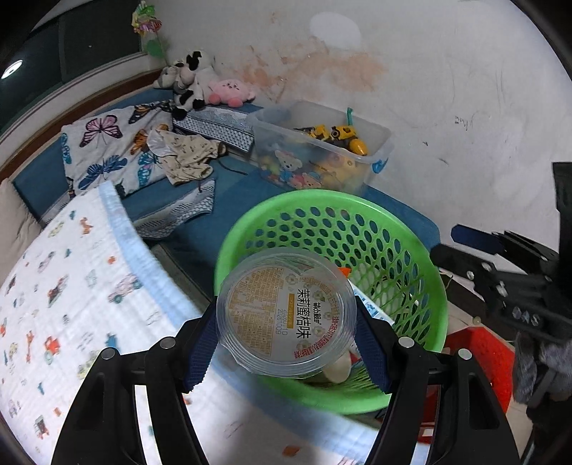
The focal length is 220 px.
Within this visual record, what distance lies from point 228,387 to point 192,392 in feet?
0.11

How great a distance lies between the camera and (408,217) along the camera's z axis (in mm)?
726

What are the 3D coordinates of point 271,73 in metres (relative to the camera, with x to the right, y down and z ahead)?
(-0.058, -0.733, 0.739)

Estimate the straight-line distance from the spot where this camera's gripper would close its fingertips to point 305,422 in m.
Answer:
0.11

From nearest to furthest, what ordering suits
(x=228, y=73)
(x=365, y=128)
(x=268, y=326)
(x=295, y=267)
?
(x=268, y=326) < (x=295, y=267) < (x=365, y=128) < (x=228, y=73)

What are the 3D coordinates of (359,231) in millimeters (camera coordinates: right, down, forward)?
(114, -18, 323)

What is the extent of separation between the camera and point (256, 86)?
2.703 ft

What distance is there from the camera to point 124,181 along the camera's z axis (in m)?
0.70

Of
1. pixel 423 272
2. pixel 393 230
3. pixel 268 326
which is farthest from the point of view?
pixel 393 230

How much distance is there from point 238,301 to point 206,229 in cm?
58.6

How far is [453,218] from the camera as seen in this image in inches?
26.54

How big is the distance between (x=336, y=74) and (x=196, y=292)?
0.85m

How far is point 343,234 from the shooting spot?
33.7cm

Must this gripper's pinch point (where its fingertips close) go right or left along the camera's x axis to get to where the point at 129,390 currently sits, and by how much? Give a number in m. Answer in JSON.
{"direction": "left", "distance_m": 0.056}

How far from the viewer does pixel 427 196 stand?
70.3cm

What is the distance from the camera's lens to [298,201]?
28.8 cm

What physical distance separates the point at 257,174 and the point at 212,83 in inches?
21.45

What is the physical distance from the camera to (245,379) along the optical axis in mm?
155

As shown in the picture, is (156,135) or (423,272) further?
(156,135)

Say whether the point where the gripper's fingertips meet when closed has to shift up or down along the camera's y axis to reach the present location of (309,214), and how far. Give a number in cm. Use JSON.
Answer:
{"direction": "up", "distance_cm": 7.6}

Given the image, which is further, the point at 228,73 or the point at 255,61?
the point at 228,73

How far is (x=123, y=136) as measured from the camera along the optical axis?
2.267 feet

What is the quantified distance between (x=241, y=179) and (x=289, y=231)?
56.2cm

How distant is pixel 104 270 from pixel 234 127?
0.77 meters

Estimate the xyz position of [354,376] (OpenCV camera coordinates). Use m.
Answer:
(0.098, 0.187, 0.258)

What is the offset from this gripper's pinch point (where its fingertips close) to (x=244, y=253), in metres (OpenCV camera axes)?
(-0.045, -0.024, 0.109)

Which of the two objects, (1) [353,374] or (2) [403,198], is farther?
(2) [403,198]
